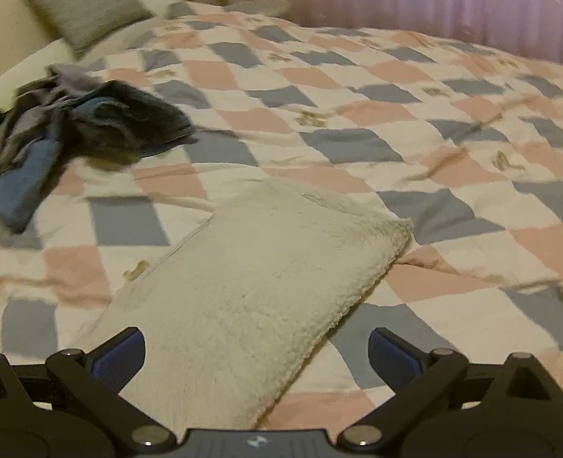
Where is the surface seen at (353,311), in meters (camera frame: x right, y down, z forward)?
(0.094, 0.106, 0.457)

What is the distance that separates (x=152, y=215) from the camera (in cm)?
62.3

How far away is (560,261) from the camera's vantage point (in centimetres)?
45.8

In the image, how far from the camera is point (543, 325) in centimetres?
39.1

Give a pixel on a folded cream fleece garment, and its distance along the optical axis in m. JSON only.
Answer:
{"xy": [250, 284], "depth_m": 0.464}

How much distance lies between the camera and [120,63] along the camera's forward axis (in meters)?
1.037

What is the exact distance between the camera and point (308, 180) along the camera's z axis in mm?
648

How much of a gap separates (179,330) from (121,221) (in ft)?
0.925

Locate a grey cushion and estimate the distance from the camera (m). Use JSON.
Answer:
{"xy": [85, 2], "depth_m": 1.042}

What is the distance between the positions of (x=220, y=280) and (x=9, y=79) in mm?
1142

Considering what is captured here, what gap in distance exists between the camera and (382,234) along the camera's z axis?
0.513 metres

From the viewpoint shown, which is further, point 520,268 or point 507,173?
point 507,173

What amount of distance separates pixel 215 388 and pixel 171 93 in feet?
2.593

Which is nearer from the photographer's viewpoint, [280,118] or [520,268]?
[520,268]

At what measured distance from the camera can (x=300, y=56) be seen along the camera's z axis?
104.6 cm

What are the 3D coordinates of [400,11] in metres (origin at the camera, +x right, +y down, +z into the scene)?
(0.624, -1.114, 1.551)

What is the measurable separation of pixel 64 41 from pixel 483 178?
4.682 feet

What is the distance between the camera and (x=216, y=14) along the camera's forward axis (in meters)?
1.237

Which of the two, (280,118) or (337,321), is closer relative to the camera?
(337,321)
